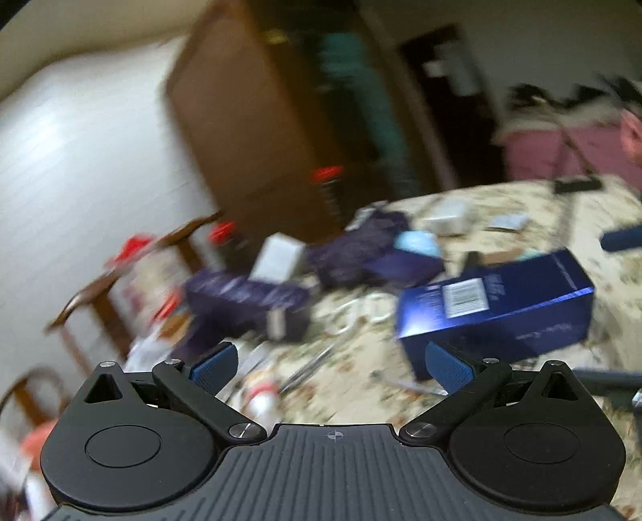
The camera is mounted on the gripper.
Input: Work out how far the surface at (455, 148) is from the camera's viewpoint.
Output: 2.842 meters.
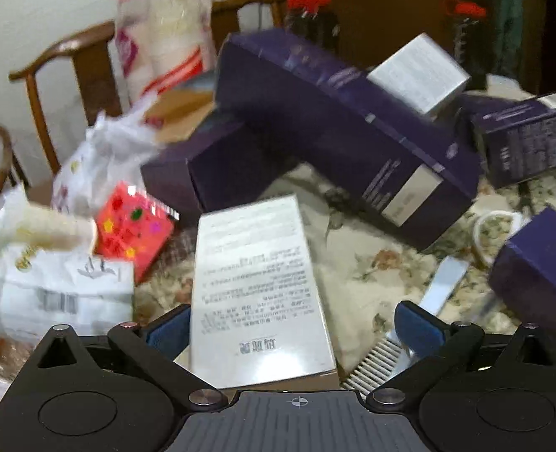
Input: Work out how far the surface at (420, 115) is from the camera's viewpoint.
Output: 0.176 meters.
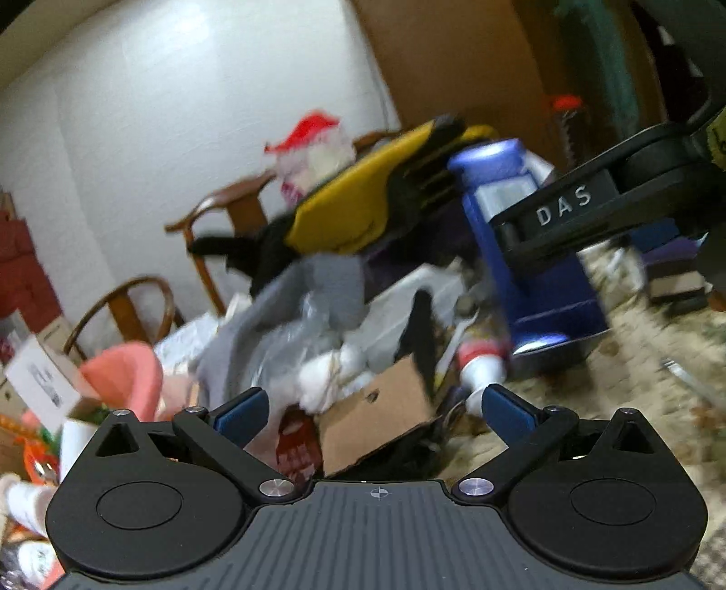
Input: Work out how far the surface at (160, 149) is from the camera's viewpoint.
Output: 1.014 meters.
